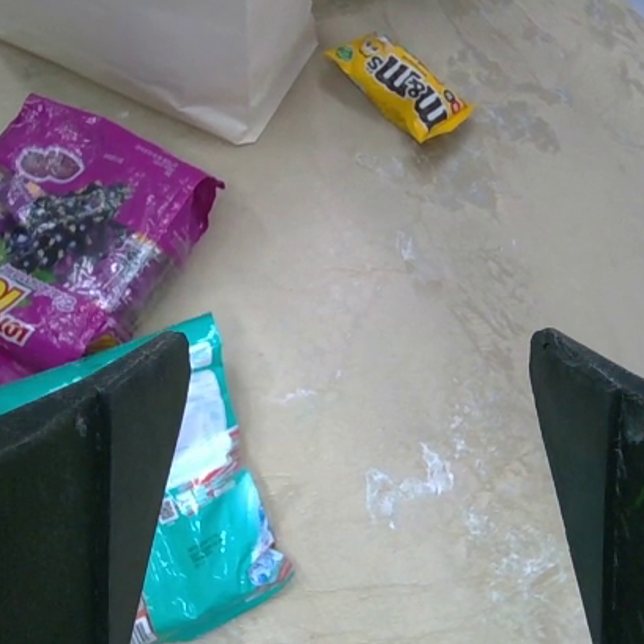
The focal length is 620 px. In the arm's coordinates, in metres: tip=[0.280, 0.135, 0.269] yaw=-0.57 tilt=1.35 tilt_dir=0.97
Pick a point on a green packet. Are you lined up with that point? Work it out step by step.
Green packet: at (214, 567)
Going straight down, the gripper lands at: (316, 486)
Error right in the picture ≈ -0.055 m
Error up in the picture ≈ -0.046 m
Picture right, in the arm's axes = (cos(yaw), sin(yaw)) = (cos(-0.57), sin(-0.57)) = (0.842, -0.540)
Picture up, in the arm's axes = (-sin(yaw), cos(yaw)) = (0.540, 0.842)
Move = error right × picture right + error up × picture up = -0.055 × (0.842, -0.540) + (-0.046) × (0.540, 0.842) = (-0.071, -0.009) m
Target = tip + move = (0.280, 0.135) + (-0.071, -0.009) = (0.209, 0.126) m
Distance to move = √((-0.071)² + (-0.009)²) = 0.072 m
Lined up (within 0.02 m)? 0.072 ≥ 0.02, so no
